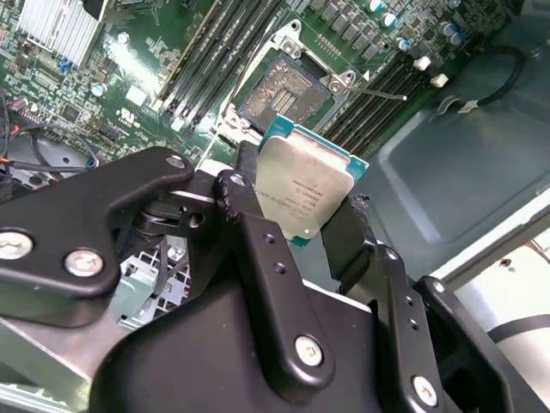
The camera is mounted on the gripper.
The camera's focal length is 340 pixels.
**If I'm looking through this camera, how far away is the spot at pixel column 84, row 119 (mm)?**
roughly 277 mm

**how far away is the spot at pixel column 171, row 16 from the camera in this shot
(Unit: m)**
roughly 0.24 m

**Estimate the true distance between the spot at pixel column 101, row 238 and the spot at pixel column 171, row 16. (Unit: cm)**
roughly 22 cm

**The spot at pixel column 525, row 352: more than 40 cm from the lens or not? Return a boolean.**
false

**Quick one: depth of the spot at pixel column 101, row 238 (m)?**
roughly 0.07 m

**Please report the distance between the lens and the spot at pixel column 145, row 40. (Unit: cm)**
roughly 25 cm

